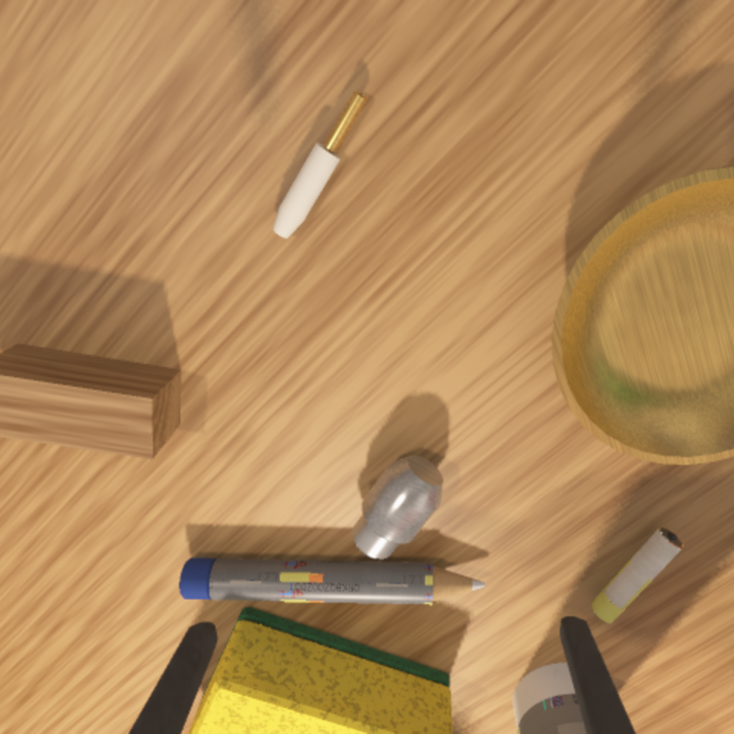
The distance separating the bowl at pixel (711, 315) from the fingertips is 13.8cm.
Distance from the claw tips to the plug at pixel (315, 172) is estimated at 12.4cm.
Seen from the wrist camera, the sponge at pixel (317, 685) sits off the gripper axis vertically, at 8.7cm down.
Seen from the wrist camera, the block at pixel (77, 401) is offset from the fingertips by 9.8cm left.
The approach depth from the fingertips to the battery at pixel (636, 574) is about 7.0cm.
